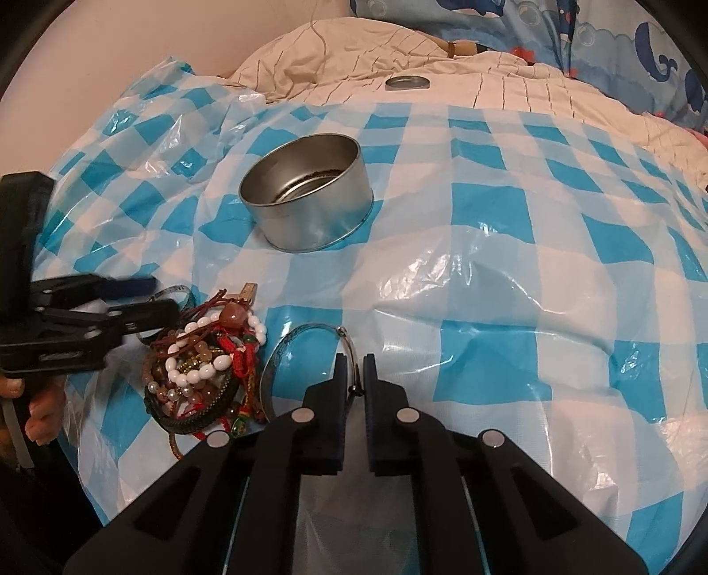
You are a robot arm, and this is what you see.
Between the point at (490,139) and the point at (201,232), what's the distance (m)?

Approximately 0.326 meters.

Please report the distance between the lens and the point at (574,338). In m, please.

Approximately 0.116 meters.

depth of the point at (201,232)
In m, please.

Approximately 0.223 meters.

